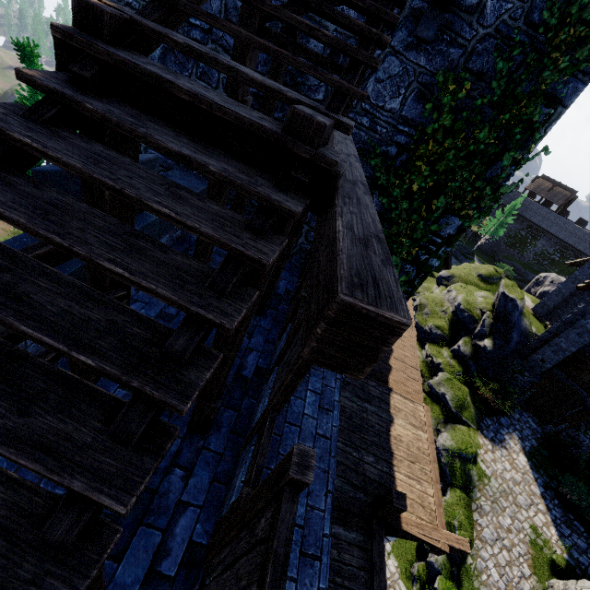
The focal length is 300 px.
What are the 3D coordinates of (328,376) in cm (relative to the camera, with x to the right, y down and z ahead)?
(49, 118, 428)

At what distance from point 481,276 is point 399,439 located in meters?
21.9

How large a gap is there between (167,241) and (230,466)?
4.72 metres

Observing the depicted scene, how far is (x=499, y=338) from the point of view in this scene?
698 inches

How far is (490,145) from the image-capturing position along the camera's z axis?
18.7 ft

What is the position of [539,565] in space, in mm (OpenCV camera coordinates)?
(9853, 10892, 11875)

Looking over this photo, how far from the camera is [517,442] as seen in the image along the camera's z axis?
1563 cm

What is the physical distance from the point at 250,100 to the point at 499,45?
14.4 ft

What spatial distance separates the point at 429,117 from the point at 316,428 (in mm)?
5988

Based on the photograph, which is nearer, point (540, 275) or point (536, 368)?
point (536, 368)

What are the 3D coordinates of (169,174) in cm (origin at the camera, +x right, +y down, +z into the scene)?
(-300, -287, 704)

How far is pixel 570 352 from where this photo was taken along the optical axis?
621 inches

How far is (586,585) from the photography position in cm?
1049

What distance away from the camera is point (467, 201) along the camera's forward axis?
630 centimetres

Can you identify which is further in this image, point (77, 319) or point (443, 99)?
point (443, 99)

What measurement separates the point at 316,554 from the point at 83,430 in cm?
255

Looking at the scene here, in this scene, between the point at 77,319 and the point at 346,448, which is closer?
the point at 77,319

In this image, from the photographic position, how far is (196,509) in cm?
340

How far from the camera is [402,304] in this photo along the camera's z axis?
1081 millimetres

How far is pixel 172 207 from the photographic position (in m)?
1.54

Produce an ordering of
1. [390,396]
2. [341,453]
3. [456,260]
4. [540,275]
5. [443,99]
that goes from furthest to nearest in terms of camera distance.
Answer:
[456,260] > [540,275] > [390,396] > [341,453] > [443,99]

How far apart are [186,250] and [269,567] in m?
6.54

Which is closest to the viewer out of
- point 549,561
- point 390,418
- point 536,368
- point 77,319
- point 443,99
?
point 77,319
